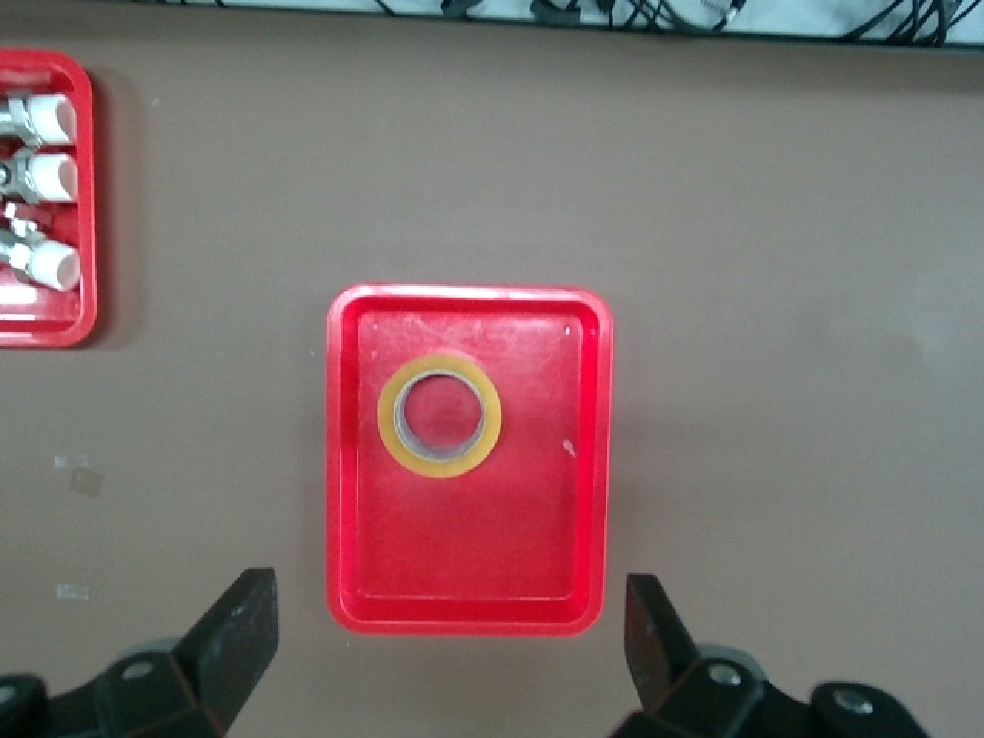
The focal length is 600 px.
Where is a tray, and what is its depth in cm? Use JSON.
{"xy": [462, 611], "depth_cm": 58.4}
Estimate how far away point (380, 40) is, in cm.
56.6
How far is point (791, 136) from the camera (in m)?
0.579
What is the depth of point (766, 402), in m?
0.593
